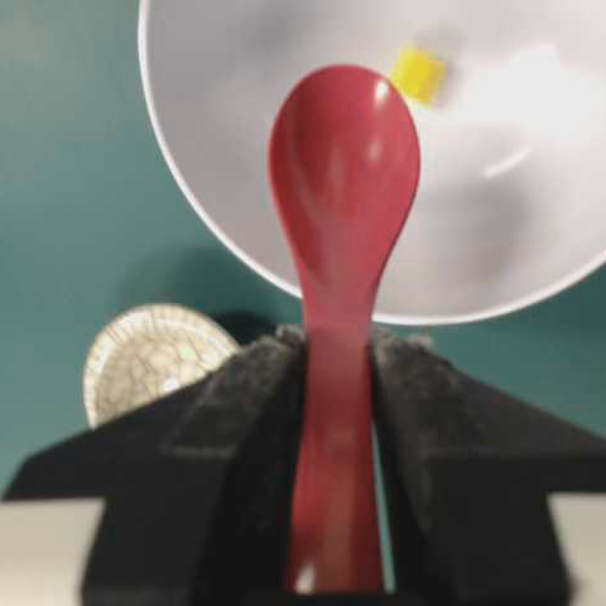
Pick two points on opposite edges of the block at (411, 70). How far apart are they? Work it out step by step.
Actual span ≈ 1.6 cm
Endpoints: (396, 63), (440, 85)
Apparent span = √((440 - 396)² + (85 - 63)²) = 49 px
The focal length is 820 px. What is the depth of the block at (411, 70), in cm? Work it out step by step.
Distance from the camera = focal length × actual span / apparent span = 820 × 1.6 / 49 = 26.8 cm
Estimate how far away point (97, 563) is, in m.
0.07
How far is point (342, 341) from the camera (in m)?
0.16
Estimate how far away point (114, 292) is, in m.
0.30
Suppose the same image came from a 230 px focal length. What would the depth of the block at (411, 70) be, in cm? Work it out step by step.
Distance from the camera = focal length × actual span / apparent span = 230 × 1.6 / 49 = 7.5 cm
